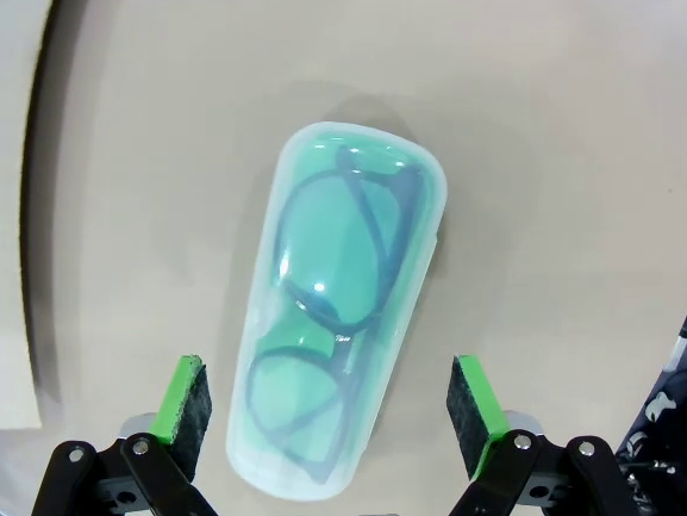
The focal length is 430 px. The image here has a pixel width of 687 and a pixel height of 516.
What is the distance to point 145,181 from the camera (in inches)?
6.94

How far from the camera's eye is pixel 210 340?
19.4 centimetres

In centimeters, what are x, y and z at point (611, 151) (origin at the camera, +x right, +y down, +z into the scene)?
(11.4, -4.6, 15.5)

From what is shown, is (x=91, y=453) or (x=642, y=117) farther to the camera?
(x=642, y=117)

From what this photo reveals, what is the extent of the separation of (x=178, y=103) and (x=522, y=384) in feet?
0.66

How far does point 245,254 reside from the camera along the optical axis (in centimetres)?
18.1

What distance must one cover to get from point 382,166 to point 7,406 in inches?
9.51

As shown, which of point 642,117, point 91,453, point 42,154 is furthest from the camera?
point 42,154

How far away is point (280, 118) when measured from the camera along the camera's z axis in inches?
6.49

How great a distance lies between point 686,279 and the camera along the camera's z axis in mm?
166

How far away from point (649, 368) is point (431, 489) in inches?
5.28

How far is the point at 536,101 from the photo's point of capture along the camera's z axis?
154 millimetres

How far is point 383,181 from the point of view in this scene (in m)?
0.15

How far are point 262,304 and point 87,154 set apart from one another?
0.11 metres

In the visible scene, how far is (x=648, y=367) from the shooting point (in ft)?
0.59

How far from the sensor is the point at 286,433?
0.18 meters

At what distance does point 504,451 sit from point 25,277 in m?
0.24

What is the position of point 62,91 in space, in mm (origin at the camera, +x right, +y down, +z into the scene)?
(-138, -81, 168)

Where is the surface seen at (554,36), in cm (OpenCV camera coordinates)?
(8.6, -9.1, 14.5)

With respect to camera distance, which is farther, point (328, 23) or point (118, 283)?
point (118, 283)

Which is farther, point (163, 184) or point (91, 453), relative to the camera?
point (163, 184)

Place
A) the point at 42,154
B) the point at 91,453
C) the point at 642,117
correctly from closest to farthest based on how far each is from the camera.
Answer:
the point at 91,453 → the point at 642,117 → the point at 42,154

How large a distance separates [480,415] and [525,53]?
0.449 feet
